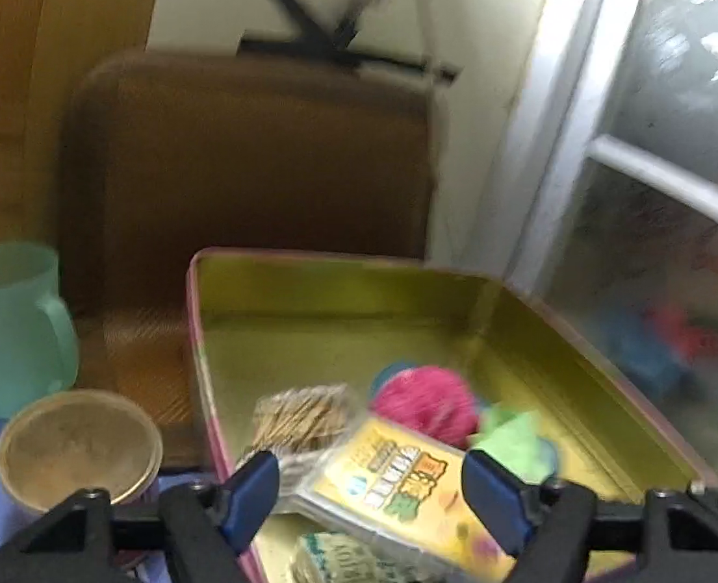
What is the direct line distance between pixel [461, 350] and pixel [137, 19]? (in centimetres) 42 centimetres
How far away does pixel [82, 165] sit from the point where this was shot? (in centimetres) Looks like 31 centimetres.
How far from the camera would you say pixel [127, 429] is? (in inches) It's roughly 8 inches from the lens.
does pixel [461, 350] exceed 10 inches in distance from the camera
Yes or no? Yes.
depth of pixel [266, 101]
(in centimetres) That's 36 centimetres.
